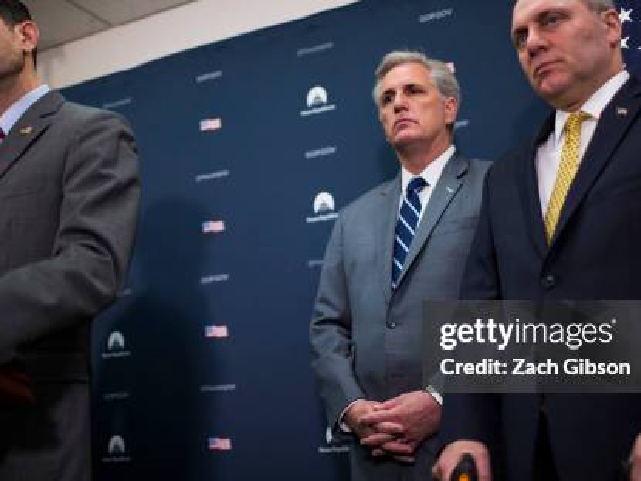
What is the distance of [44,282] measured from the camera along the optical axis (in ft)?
4.18

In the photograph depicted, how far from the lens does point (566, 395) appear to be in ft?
3.92

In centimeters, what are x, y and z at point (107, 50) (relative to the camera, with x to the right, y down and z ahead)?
(-124, -111, 390)

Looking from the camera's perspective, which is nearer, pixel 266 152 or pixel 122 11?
pixel 266 152

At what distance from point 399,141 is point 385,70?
1.18 ft

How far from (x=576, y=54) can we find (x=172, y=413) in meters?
2.38

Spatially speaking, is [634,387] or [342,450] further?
[342,450]

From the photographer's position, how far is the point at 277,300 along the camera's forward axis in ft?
9.73

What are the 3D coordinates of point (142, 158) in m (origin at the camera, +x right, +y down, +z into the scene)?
(-0.94, -0.43, 3.53)

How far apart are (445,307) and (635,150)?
533 mm

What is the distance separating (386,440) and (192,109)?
7.28ft

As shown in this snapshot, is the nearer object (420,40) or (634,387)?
(634,387)

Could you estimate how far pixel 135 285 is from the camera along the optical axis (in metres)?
3.35

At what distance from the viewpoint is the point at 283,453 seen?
2.78 metres

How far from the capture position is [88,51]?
13.0 ft

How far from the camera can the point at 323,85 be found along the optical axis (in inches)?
121

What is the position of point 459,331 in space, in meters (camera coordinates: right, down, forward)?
(0.30, 0.20, 1.45)

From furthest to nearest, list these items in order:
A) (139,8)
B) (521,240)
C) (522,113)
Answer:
1. (139,8)
2. (522,113)
3. (521,240)

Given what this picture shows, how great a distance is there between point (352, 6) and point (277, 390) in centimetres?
178

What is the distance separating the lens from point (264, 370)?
2.91 metres

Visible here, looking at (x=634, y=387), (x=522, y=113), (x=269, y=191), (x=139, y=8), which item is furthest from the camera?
(x=139, y=8)

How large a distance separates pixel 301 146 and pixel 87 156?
1.58m

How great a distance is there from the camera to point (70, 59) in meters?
4.01
